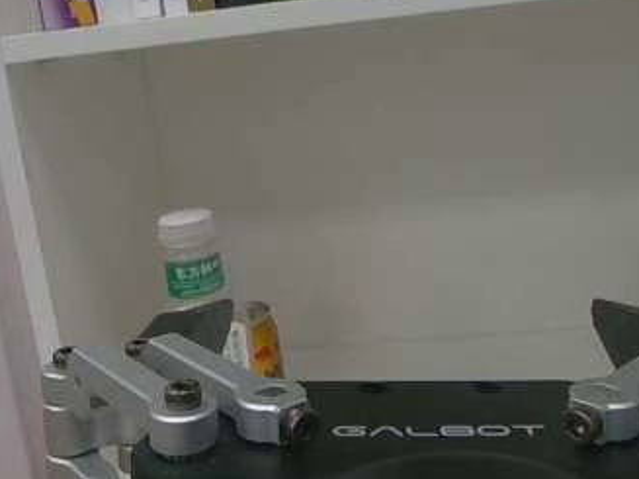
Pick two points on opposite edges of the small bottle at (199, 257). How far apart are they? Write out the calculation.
True span ≈ 3.8 cm
Endpoints: (165, 261), (219, 256)
Apparent span = √((219 - 165)² + (261 - 256)²) = 54 px
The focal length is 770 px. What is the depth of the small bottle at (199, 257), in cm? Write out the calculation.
Distance = focal length · true span / apparent span = 770 · 3.8 / 54 = 54.2 cm
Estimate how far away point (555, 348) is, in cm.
73.8
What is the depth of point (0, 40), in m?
0.511
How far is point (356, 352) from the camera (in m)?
0.775
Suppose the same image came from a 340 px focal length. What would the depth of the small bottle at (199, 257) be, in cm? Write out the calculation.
Distance = focal length · true span / apparent span = 340 · 3.8 / 54 = 23.9 cm
